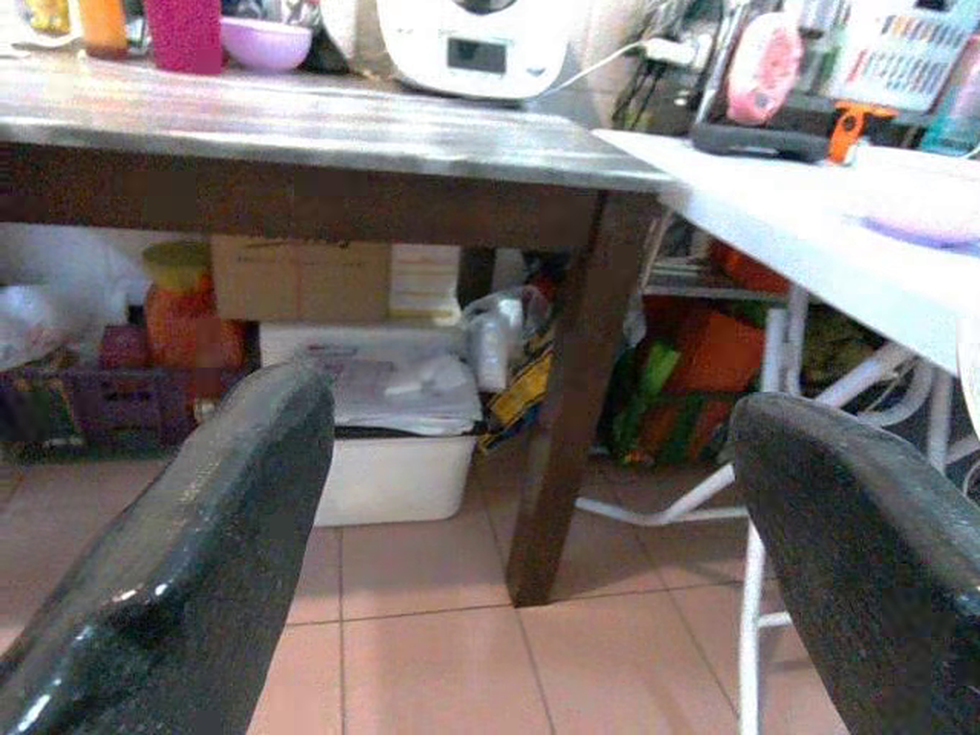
### Does the dark table leg @ [604, 274] stretch wider than 110 millimeters? Format: JSON
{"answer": false}

### What distance is the dark table leg @ [604, 274] from the camera at in millimeters? Format: JSON
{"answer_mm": 719}

